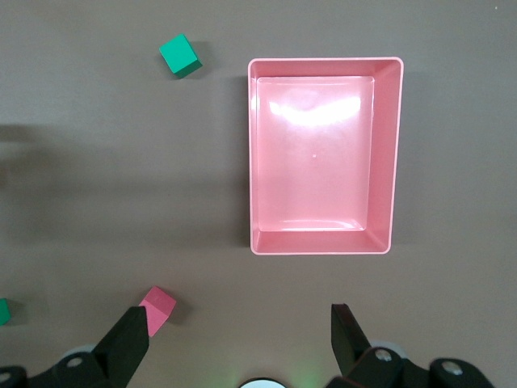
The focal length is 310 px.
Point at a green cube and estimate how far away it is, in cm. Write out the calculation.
Pixel: (178, 52)
Edges: (167, 64), (192, 49)
Apparent size = √((192 − 167)² + (64 − 49)²) = 29 px
Actual size ≈ 4.9 cm
Depth = focal length × actual size / apparent size = 310 × 4.9 / 29 = 52.4 cm
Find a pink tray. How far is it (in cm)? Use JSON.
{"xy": [325, 113], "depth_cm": 58.8}
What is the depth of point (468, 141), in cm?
59.4
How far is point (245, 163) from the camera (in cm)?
61.1
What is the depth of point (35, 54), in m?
0.57
